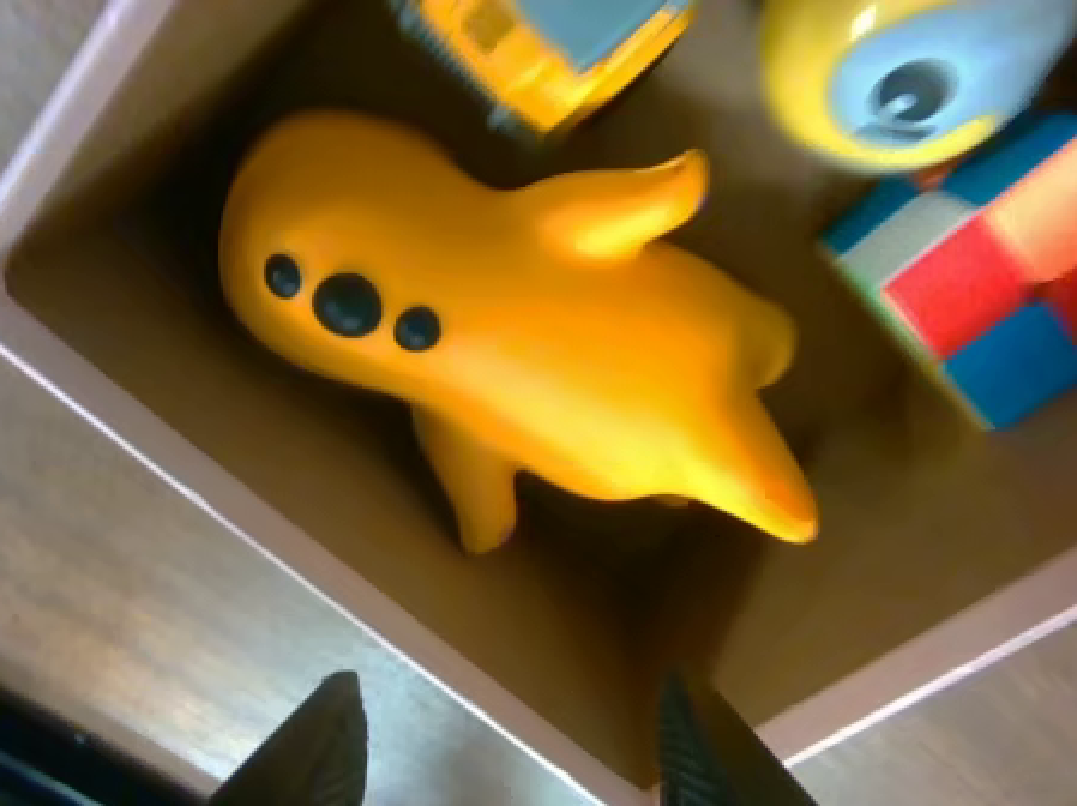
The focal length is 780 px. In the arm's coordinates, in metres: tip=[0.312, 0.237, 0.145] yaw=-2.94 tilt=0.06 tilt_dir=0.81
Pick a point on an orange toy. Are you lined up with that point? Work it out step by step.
Orange toy: pixel (579, 356)
Spot straight below the gripper: (512, 402)
Gap right in the image ≈ 0.016 m
Gap up in the image ≈ 0.011 m
Image right, in the arm's axes = (cos(yaw), sin(yaw)) = (cos(-2.94), sin(-2.94)) = (-0.980, -0.200)
Image up, in the arm's axes = (-sin(yaw), cos(yaw)) = (0.200, -0.980)
Move = gap right × image right + gap up × image up = 0.016 × (-0.980, -0.200) + 0.011 × (0.200, -0.980) = (-0.013, -0.014) m
Target = tip + move = (0.312, 0.237) + (-0.013, -0.014) = (0.299, 0.223) m
Distance to move = √((-0.013)² + (-0.014)²) = 0.019 m
Lined up (within 0.02 m)? 0.019 < 0.02, so yes
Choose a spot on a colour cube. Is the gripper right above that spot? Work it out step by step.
Colour cube: pixel (1015, 262)
Spot straight below the gripper: (512, 402)
Gap right in the image ≈ 0.108 m
Gap up in the image ≈ 0.032 m
Image right, in the arm's axes = (cos(yaw), sin(yaw)) = (cos(-2.94), sin(-2.94)) = (-0.980, -0.200)
Image up, in the arm's axes = (-sin(yaw), cos(yaw)) = (0.200, -0.980)
Move = gap right × image right + gap up × image up = 0.108 × (-0.980, -0.200) + 0.032 × (0.200, -0.980) = (-0.099, -0.053) m
Target = tip + move = (0.312, 0.237) + (-0.099, -0.053) = (0.213, 0.184) m
Distance to move = √((-0.099)² + (-0.053)²) = 0.112 m
Lined up (within 0.02 m)? 0.112 ≥ 0.02, so no
